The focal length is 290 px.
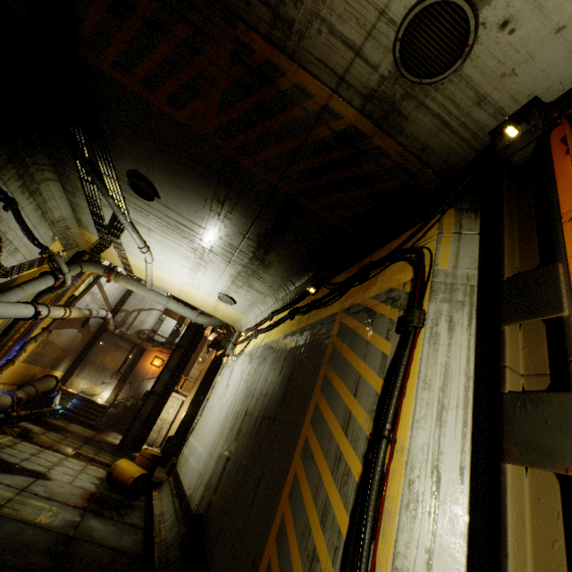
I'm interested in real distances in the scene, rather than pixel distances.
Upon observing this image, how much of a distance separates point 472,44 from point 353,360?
3.96 meters

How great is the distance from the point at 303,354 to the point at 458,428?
3.47 metres

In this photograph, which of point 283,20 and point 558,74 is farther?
point 283,20

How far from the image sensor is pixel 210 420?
10000 mm

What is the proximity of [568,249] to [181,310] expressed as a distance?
14.0 meters

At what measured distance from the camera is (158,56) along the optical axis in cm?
445

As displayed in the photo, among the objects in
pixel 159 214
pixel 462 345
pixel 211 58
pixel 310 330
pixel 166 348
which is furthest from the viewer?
pixel 166 348

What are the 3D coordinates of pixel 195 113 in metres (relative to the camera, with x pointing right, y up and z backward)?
(-1.61, 3.05, -5.06)

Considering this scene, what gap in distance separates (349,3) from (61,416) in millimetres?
21989

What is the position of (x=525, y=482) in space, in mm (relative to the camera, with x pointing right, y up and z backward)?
(1587, -1302, -1898)

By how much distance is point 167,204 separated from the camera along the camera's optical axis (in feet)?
25.2

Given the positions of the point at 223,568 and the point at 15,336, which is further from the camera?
the point at 15,336

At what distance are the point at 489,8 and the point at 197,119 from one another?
14.1 ft

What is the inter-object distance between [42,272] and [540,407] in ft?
46.2

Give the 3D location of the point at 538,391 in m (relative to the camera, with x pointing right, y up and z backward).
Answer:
(1.85, -0.77, -2.10)

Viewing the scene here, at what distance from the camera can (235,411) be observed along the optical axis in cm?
793

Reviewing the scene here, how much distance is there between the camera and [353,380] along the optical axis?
12.8 feet

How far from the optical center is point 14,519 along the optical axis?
5.50 meters

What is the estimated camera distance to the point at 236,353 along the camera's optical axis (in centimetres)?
1205

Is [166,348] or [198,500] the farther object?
[166,348]

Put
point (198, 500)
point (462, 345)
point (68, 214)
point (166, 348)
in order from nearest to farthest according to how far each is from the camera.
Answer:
point (462, 345) → point (198, 500) → point (68, 214) → point (166, 348)

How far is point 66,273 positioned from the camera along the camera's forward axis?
1127 centimetres

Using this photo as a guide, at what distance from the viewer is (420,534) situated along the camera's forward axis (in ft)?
7.40
